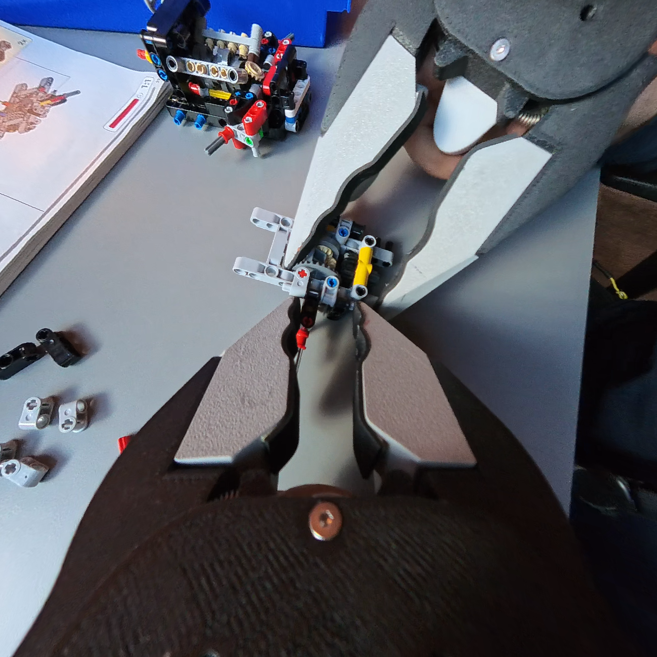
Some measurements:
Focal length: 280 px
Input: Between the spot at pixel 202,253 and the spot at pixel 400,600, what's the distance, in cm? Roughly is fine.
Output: 18 cm
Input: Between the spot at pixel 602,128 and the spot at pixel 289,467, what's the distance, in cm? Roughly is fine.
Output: 18 cm
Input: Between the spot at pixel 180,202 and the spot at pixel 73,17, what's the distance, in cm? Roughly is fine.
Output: 20 cm
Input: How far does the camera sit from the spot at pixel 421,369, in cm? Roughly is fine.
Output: 9 cm
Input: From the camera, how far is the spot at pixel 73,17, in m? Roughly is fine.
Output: 0.22 m
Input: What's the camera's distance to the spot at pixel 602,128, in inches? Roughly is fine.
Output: 4 in
